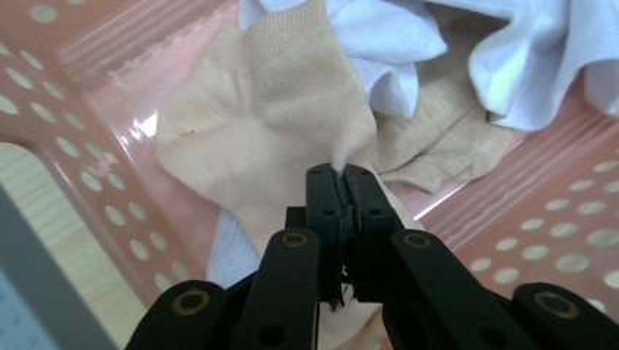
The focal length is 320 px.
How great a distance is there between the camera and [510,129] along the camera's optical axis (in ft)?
0.509

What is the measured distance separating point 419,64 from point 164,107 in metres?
0.116

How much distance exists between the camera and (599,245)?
0.358 feet

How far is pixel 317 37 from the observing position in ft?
0.309

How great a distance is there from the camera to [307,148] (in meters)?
0.112

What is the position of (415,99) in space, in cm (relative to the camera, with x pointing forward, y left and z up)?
(12.6, -4.2, 3.0)

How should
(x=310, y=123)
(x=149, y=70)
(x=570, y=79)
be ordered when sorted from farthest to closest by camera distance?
(x=149, y=70) → (x=570, y=79) → (x=310, y=123)

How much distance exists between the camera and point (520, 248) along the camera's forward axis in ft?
0.435

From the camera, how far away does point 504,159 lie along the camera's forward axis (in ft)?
0.533

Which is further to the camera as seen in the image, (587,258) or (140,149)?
(140,149)

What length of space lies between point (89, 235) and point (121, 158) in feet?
0.134

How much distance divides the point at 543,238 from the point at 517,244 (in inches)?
0.40

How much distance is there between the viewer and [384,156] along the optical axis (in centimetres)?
13.6

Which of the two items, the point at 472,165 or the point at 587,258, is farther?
the point at 472,165

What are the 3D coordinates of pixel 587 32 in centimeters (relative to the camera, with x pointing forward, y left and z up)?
(12.7, -11.2, 5.7)

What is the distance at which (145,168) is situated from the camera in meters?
0.149

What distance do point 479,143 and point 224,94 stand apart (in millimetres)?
119

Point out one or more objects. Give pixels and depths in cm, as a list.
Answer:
- pink perforated basket [81,110]: 13.9 cm
- beige sock [270,124]: 11.8 cm
